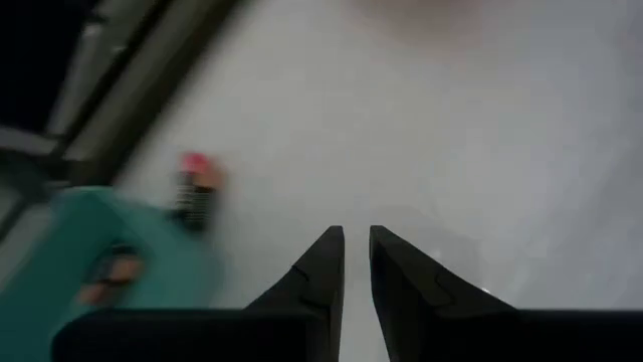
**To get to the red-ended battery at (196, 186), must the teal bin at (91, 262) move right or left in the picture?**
right

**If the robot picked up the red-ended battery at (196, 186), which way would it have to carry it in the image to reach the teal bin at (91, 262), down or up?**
down

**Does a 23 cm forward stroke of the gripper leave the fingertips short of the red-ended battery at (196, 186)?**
no

